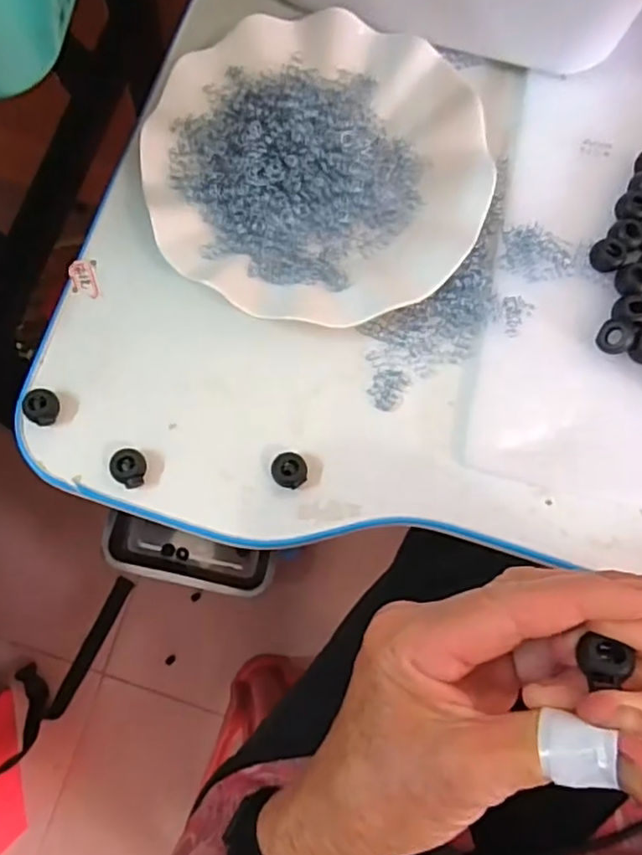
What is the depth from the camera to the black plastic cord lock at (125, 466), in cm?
32.2
